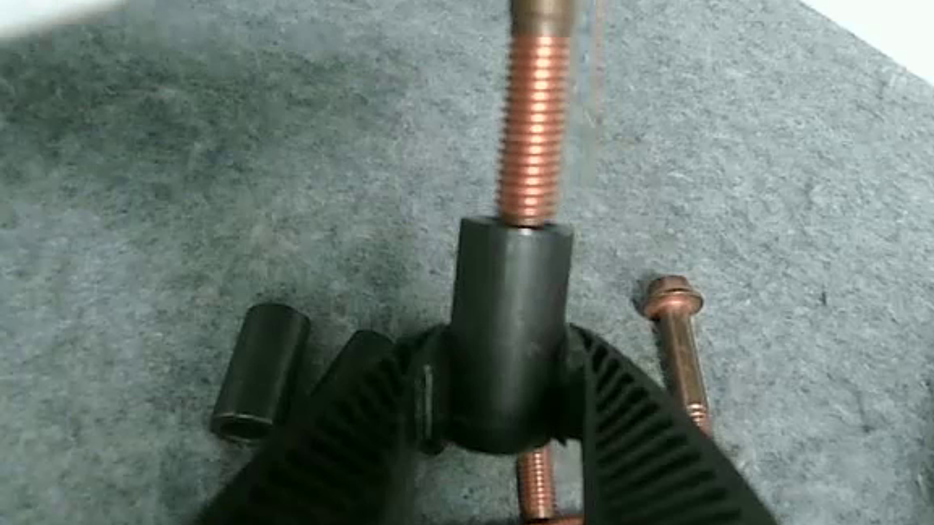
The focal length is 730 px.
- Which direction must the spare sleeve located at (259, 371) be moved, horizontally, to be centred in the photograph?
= right
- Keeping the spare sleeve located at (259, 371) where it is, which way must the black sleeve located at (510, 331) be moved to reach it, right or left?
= left
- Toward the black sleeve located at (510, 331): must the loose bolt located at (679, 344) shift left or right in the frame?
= left
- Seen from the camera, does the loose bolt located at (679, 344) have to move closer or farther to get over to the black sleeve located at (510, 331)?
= closer
